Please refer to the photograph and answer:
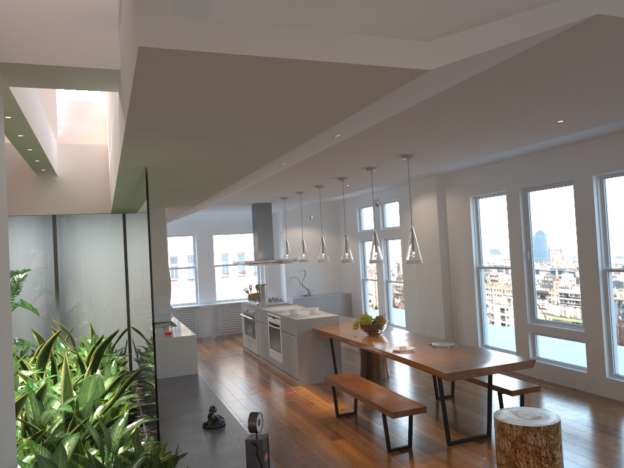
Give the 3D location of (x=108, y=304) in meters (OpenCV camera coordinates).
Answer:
(-2.43, 0.85, 6.45)

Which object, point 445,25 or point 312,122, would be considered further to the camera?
point 312,122

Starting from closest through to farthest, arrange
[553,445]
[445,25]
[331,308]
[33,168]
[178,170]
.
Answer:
[445,25] < [178,170] < [553,445] < [33,168] < [331,308]

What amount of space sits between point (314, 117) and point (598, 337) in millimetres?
4878

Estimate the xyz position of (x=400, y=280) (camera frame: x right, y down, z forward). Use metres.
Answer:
(1.60, 0.83, 9.73)

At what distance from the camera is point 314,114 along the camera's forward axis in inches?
86.0

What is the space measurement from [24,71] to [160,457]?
2.15 meters

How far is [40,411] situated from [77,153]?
389 cm

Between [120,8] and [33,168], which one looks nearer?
[120,8]

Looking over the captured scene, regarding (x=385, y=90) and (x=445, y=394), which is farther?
(x=445, y=394)

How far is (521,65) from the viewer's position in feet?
8.28

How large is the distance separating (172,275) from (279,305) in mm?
3409

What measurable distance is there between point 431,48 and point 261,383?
6.00 metres

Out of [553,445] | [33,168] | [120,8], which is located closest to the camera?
[120,8]

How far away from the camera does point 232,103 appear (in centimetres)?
197

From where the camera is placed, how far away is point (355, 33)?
176cm

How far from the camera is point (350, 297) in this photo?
11.4m

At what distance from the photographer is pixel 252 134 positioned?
2.50 metres

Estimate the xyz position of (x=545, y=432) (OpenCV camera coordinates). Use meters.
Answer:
(1.63, 1.39, 3.77)

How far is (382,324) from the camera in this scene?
602 centimetres

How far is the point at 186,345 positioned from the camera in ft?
20.1

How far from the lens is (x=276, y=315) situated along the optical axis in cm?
758

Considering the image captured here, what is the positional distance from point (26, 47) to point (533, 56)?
2.20 m
